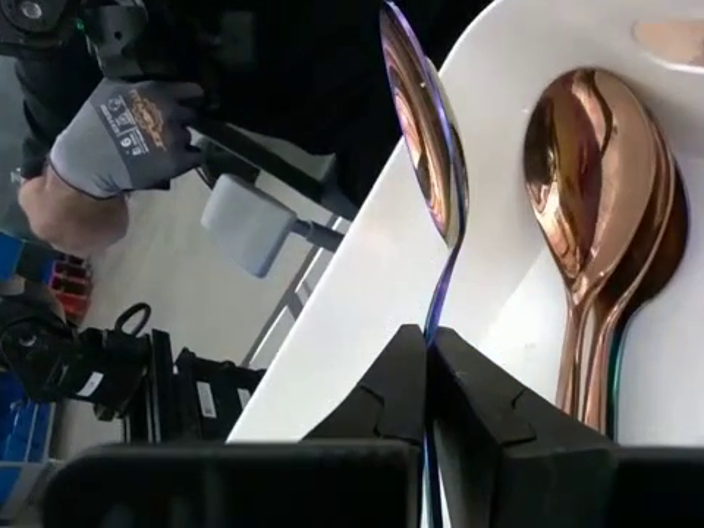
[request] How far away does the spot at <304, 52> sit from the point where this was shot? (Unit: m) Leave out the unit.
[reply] 0.562
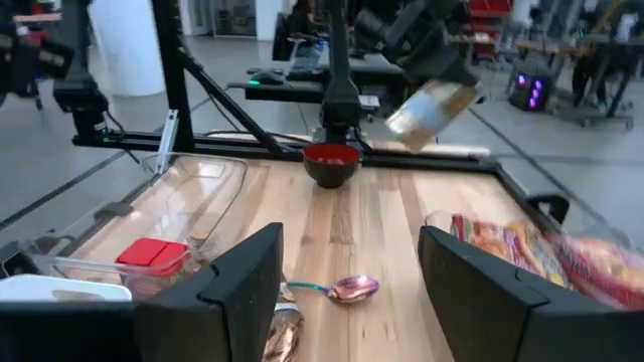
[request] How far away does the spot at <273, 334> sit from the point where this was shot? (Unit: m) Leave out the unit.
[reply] 0.338
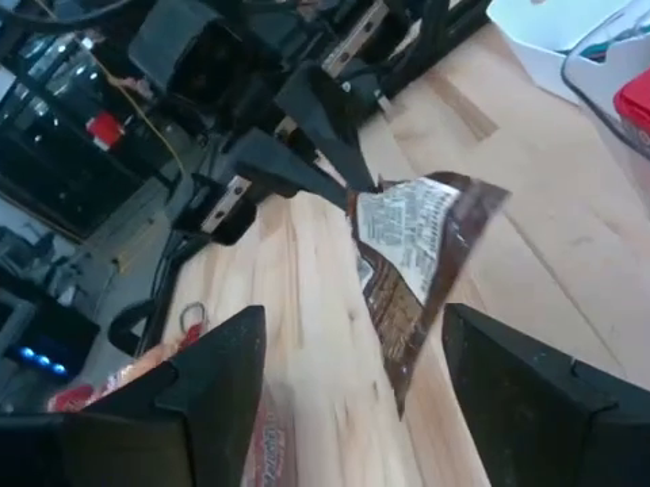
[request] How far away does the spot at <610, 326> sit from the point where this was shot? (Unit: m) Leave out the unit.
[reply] 0.232
